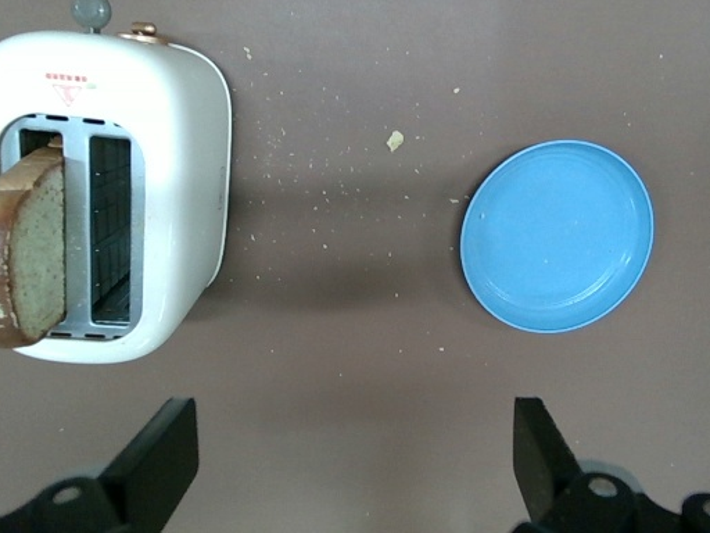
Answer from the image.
As seen from the camera, a string stretched from the gripper to the toaster would run in which direction, left or right?
a. left b. right
Answer:
a.
Imagine arms parked at each side of the frame. Which arm, right or left, would need to stretch less to reach the toaster?
a. left b. right
Answer:
a.
Measuring sideways from the blue plate seen at (558, 231), which edge of the frame, left or right, could a ruler reach in the shortest distance?
a. right b. left
Answer:
a.
